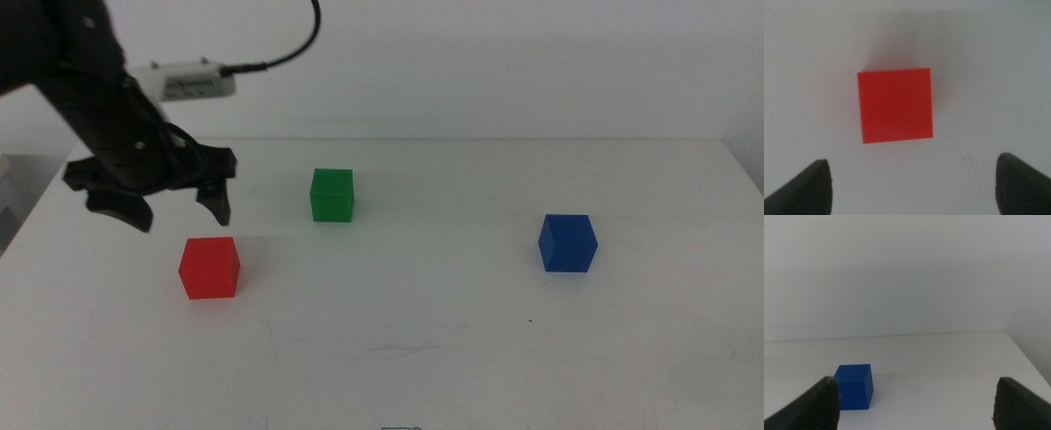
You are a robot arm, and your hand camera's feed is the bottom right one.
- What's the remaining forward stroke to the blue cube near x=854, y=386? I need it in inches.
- Something like 9.3in.
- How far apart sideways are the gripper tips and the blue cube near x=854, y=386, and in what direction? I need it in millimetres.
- 76mm left to line up with the blue cube near x=854, y=386.
